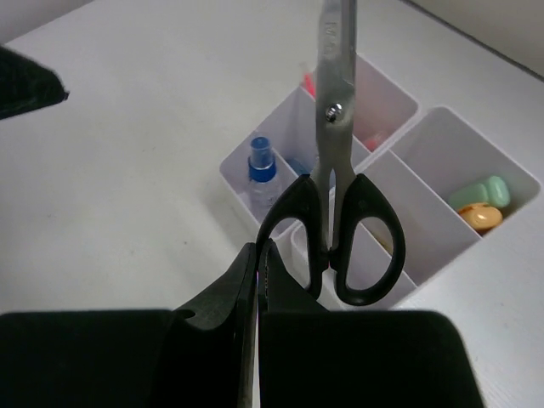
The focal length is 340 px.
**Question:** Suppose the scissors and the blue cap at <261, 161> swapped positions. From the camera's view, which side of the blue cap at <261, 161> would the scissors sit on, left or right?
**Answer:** left

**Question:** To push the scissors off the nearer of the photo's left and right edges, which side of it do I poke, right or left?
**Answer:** left

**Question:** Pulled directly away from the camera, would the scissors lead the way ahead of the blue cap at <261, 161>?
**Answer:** no

